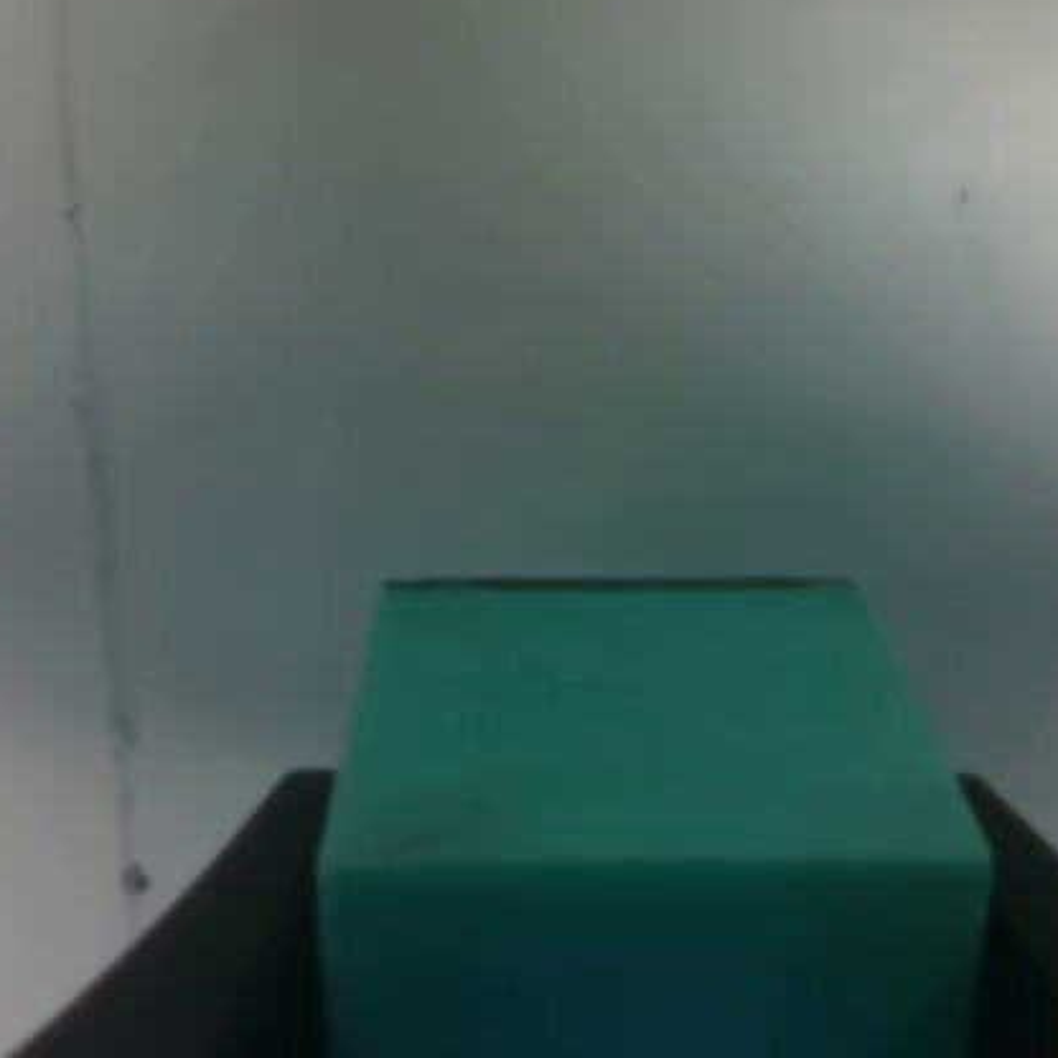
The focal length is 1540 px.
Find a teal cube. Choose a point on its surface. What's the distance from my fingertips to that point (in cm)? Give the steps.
Where the fingertips would meet: at (638, 833), depth ≈ 12.4 cm
Teal cube: at (659, 822), depth ≈ 10.0 cm
Ahead = object depth - fingertip depth = 10.0 - 12.4 = -2.4 cm
Right of the fingertips ≈ 0.1 cm
Down from the fingertips ≈ -0.6 cm
Distance = √(ahead² + right² + down²) = √((-2.4)² + 0.1² + (-0.6)²) = 2.5 cm
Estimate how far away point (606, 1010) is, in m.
0.099
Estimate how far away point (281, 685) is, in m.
0.138
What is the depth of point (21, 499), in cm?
13.3
